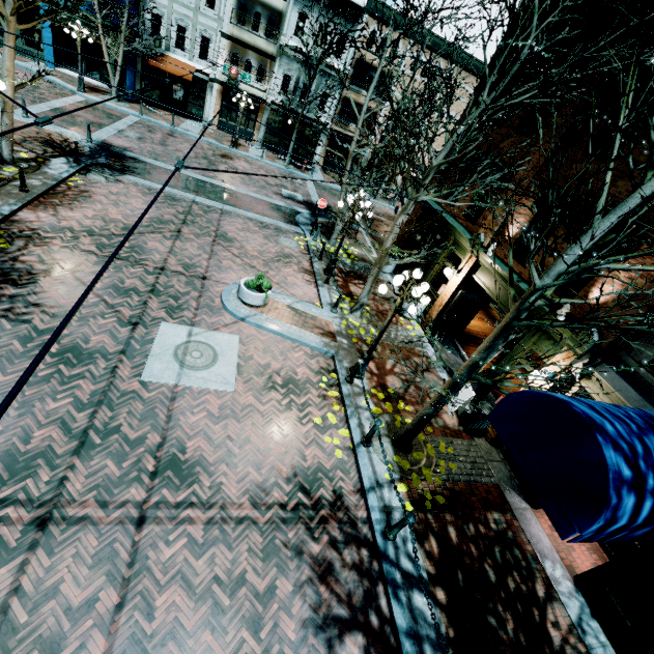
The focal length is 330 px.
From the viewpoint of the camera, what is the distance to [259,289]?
33.7 ft

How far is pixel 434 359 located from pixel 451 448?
12.8 ft

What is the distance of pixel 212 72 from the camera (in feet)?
80.8

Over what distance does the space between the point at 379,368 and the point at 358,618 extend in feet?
20.8

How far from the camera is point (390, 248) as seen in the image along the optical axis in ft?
33.4

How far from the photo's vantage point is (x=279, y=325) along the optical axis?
10.4 m

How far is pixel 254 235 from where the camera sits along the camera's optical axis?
1495cm

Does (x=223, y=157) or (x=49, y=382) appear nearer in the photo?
(x=49, y=382)

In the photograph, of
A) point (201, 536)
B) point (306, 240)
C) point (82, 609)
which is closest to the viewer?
point (82, 609)

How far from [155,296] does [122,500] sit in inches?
225

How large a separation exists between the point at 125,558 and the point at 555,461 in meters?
6.33

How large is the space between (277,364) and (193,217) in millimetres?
8714

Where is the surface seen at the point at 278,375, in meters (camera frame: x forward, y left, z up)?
(8.93, 1.32, -1.31)

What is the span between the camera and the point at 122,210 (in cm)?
1245

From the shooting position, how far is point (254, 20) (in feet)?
77.9

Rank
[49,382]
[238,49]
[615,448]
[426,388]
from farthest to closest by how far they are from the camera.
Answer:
[238,49] → [426,388] → [49,382] → [615,448]

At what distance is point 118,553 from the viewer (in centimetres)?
496

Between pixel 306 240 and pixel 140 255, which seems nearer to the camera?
pixel 140 255

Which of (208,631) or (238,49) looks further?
(238,49)

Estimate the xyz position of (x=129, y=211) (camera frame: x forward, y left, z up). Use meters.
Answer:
(12.55, 7.52, 4.37)

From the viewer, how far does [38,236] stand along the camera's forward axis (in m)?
9.65

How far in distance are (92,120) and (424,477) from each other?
24212 millimetres

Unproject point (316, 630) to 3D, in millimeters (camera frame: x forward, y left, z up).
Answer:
(5134, 163, -4697)
